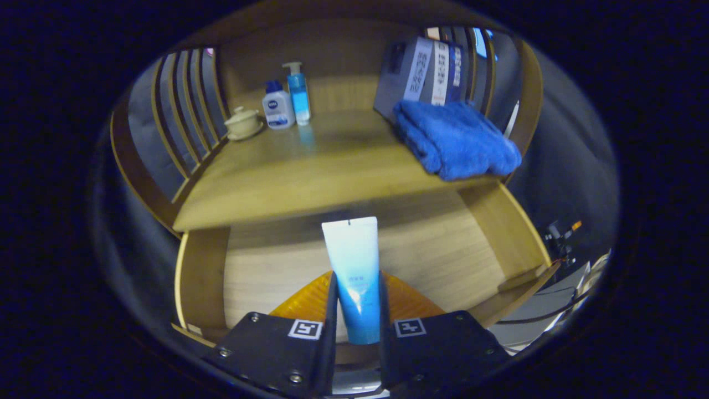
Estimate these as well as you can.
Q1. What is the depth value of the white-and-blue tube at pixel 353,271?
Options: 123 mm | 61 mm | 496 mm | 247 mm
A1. 123 mm

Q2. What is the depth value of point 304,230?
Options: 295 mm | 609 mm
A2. 295 mm

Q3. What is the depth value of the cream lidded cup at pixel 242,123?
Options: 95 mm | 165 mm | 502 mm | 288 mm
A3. 288 mm

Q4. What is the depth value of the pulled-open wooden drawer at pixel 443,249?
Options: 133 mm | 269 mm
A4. 269 mm

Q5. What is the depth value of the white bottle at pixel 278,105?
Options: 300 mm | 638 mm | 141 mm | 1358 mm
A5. 300 mm

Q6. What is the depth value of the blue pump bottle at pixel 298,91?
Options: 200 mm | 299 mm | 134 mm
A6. 299 mm

